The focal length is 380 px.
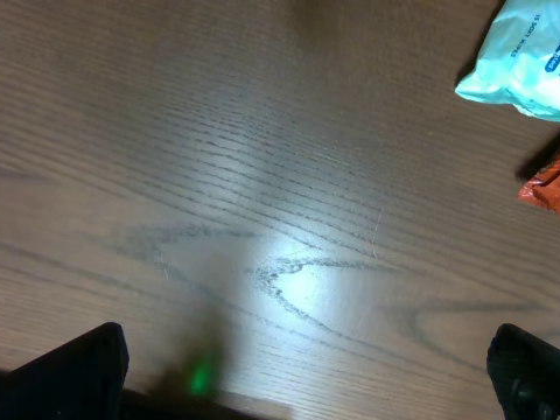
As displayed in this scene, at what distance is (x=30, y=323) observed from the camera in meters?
0.323

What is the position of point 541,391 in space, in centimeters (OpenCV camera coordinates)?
(5.2, 3.6, 7.1)

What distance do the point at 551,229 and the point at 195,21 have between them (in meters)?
0.260

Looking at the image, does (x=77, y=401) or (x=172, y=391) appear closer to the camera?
(x=77, y=401)

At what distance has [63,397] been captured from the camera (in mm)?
76

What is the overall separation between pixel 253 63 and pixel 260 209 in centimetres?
9.2

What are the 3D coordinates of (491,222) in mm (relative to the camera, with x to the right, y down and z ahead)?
(143, 8, 245)

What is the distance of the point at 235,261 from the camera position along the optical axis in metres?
0.278

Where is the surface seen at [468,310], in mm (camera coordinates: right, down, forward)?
(144, 77, 279)

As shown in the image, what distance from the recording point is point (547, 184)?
218 mm

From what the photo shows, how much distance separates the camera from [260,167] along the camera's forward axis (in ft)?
0.802

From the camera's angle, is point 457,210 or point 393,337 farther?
point 393,337

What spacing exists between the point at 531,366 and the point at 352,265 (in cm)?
19.6

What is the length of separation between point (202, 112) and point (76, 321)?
0.208 m

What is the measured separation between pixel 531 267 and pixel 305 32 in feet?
0.730

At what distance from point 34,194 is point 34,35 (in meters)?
0.103

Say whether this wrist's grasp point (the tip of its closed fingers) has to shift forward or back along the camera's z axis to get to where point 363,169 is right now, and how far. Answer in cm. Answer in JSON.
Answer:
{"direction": "forward", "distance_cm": 14.3}

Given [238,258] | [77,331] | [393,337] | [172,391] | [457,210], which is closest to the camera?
[457,210]

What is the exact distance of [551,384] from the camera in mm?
68

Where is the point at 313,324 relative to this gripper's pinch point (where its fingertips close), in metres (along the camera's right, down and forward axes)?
(0.021, 0.057, 0.203)

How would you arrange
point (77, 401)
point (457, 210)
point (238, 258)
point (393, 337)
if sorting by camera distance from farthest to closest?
point (393, 337) → point (238, 258) → point (457, 210) → point (77, 401)

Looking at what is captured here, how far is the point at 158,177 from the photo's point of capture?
0.254 m

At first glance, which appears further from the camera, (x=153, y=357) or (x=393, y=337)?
(x=153, y=357)

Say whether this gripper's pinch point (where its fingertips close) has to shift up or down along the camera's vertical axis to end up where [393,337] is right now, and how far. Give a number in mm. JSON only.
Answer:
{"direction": "down", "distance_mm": 68}

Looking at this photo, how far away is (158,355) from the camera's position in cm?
32.7

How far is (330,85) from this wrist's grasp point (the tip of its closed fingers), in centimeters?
16.4

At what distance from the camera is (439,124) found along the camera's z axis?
22.1cm
